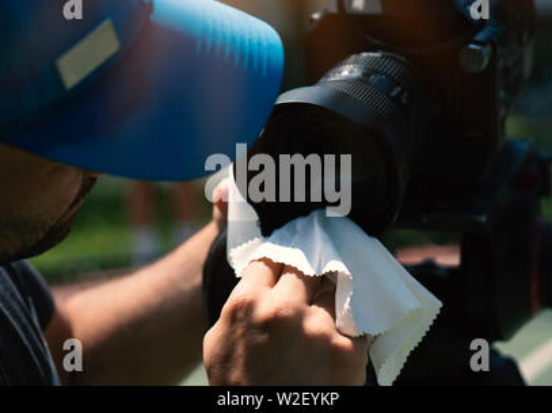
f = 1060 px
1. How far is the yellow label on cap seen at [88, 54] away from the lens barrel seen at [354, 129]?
Approximately 15.3 cm.
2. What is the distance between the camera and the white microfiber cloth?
Roughly 58.2 cm from the viewpoint.
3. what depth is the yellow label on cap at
Roughly 57.1 cm.
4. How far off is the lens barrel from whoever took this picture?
The lens barrel sits about 60.0 cm away.
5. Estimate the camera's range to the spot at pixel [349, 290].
56.7 cm or so.
